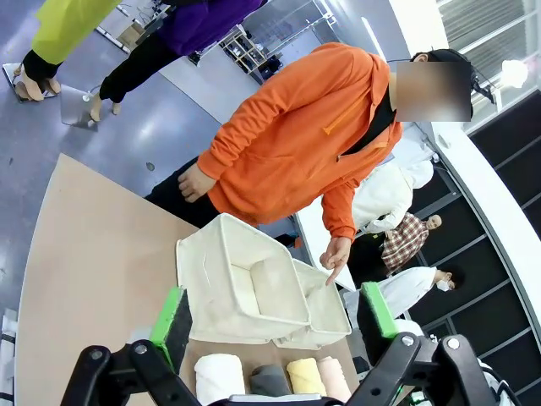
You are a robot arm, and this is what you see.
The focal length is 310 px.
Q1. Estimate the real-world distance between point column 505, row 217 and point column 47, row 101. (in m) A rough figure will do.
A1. ~5.1 meters

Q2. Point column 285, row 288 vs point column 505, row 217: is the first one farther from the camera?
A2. no

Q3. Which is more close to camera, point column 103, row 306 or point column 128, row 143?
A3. point column 103, row 306

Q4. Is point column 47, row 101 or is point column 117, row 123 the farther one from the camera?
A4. point column 117, row 123

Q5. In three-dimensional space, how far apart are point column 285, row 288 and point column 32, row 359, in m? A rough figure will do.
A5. ~0.6 meters

